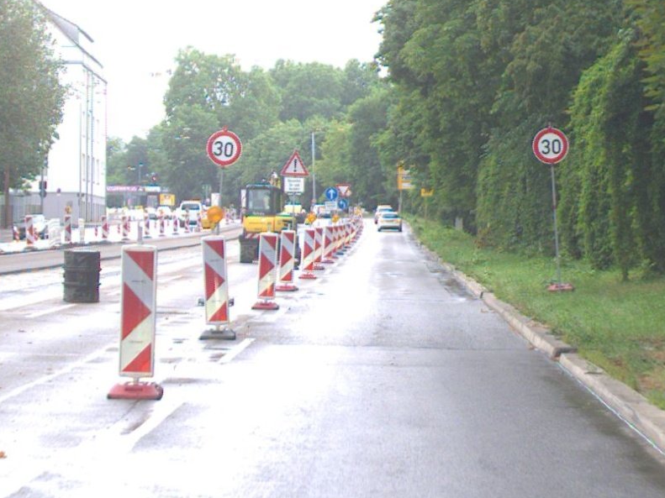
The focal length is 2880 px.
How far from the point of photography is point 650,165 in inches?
2056

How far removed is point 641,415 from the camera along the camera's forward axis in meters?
21.7

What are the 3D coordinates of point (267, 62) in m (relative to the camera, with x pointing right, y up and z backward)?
(-1.09, 3.12, -48.60)

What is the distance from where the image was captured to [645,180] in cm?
5226

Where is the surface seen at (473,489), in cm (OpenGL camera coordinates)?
(77, -130, -1568)

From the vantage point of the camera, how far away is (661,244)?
5243 cm

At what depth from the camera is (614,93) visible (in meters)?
64.1

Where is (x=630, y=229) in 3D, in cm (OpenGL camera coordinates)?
(662, 43, -6369)

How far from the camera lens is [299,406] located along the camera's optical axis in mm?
22081

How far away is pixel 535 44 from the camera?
77496mm

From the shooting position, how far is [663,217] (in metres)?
52.3

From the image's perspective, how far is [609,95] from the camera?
212 feet
